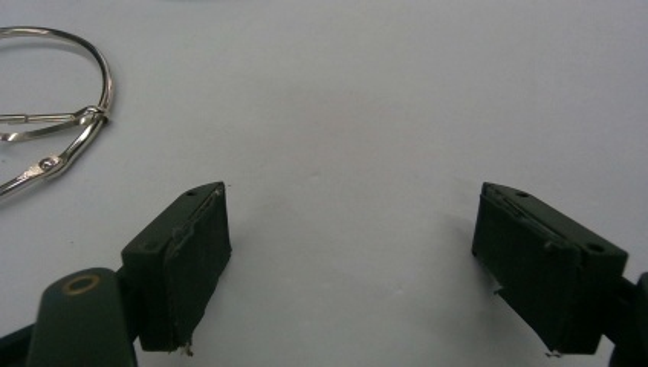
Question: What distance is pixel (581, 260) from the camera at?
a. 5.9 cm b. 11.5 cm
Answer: a. 5.9 cm

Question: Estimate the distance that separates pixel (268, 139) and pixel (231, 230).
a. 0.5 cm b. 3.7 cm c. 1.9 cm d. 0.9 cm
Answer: b. 3.7 cm

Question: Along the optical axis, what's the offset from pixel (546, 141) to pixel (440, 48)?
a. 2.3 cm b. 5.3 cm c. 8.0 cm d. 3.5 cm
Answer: a. 2.3 cm

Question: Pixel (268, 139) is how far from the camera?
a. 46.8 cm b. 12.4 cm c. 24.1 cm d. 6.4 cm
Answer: b. 12.4 cm

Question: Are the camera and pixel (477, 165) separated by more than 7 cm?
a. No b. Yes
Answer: b. Yes

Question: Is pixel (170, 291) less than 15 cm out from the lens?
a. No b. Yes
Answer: b. Yes

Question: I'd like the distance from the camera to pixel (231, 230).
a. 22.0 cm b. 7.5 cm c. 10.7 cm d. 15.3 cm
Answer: c. 10.7 cm

